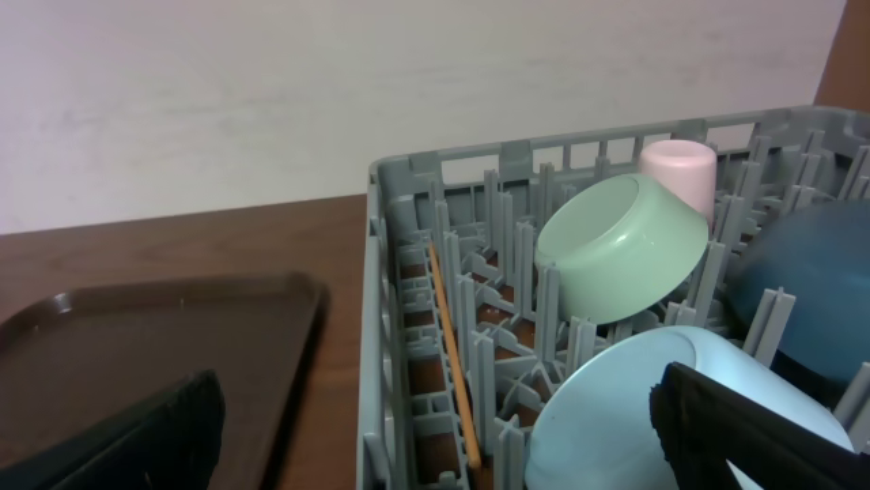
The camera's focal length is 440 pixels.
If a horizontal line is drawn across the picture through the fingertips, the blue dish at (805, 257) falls above it.
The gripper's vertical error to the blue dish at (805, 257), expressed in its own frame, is 1.5in down.
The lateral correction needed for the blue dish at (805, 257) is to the right.
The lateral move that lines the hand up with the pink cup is 7.7in to the right.
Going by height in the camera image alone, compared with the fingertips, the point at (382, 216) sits higher.
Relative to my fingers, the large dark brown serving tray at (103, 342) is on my left.
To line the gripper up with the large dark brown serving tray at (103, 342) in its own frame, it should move 12.1in to the left and 7.2in down.
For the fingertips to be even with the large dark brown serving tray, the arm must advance 10.2in.
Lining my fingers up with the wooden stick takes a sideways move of 0.4in to the right.
